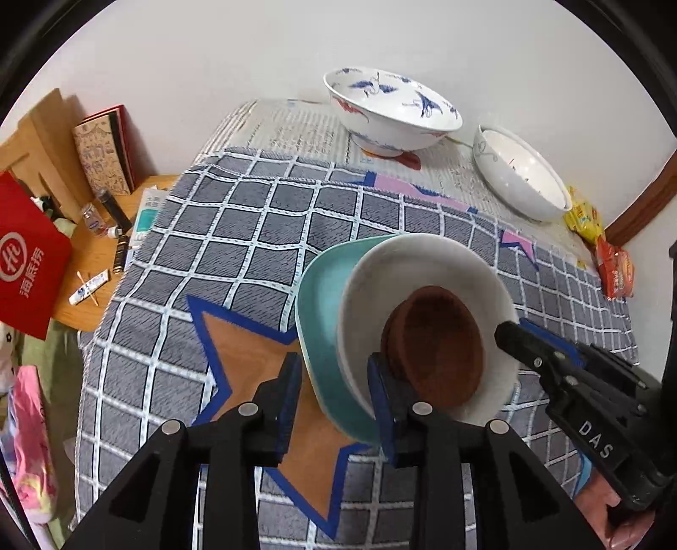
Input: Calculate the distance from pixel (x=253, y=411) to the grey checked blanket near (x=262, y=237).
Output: roughly 16.1 centimetres
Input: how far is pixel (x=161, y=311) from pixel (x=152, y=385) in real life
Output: roughly 5.2 centimetres
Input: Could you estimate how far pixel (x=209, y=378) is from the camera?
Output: roughly 14.9 centimetres
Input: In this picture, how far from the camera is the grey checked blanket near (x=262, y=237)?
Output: roughly 20.7 centimetres
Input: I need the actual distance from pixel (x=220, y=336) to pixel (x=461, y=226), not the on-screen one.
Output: roughly 24.4 centimetres
